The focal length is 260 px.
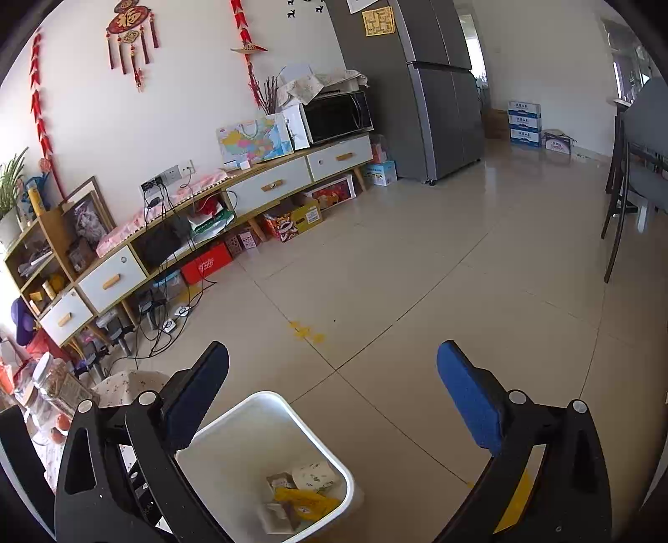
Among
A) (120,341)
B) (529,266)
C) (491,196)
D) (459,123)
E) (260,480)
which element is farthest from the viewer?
(459,123)

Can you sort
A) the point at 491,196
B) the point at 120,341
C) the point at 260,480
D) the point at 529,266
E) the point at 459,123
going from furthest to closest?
the point at 459,123, the point at 491,196, the point at 120,341, the point at 529,266, the point at 260,480

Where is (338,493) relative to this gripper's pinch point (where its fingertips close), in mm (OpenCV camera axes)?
(7, 402, 243)

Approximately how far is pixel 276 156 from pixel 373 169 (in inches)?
26.64

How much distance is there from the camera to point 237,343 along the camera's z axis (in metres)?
0.827

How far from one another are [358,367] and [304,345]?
186mm

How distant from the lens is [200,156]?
1213 millimetres

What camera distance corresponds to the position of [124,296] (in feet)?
3.160

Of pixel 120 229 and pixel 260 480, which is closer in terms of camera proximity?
pixel 260 480

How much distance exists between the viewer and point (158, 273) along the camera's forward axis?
1050 mm

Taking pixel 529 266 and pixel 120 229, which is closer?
pixel 529 266

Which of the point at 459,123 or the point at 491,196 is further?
the point at 459,123

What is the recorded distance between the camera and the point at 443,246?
974 millimetres

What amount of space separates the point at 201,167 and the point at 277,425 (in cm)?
138.6

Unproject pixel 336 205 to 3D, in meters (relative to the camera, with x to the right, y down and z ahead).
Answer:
(0.015, -0.420, 1.568)

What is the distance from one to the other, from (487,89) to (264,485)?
4.033 metres

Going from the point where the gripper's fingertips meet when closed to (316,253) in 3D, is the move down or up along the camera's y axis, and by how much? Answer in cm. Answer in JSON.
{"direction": "up", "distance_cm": 12.6}

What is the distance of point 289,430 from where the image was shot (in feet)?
1.280

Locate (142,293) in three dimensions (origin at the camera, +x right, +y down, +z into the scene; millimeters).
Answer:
(-979, 102, 1052)

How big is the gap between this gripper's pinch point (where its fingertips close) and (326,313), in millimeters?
719

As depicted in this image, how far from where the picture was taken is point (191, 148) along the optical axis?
1162 millimetres

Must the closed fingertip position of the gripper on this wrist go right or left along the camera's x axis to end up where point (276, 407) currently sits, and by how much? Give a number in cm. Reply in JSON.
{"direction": "left", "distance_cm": 9.0}

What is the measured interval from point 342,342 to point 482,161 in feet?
6.420

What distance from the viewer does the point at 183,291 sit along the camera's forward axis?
46.93 inches

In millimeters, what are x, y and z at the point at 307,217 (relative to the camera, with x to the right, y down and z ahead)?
(-142, -298, 1370)

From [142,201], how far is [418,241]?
4.763 feet

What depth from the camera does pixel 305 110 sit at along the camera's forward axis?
1.157 meters
